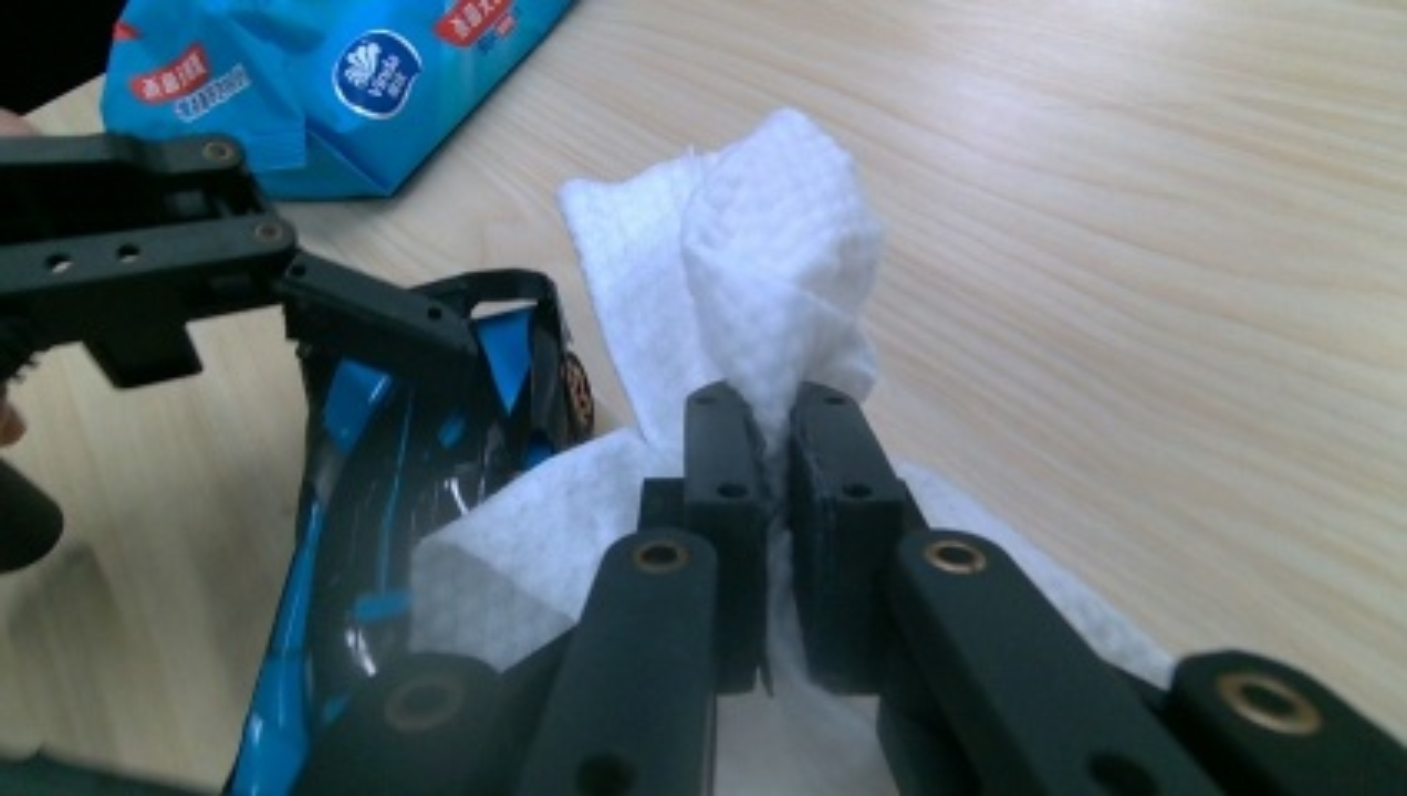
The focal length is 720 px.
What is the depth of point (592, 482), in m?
0.090
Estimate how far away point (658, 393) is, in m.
0.096
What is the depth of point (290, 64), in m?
0.245
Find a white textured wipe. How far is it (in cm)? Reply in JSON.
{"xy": [725, 240], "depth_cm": 9.0}
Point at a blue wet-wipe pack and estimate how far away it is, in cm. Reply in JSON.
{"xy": [340, 81], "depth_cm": 25.5}
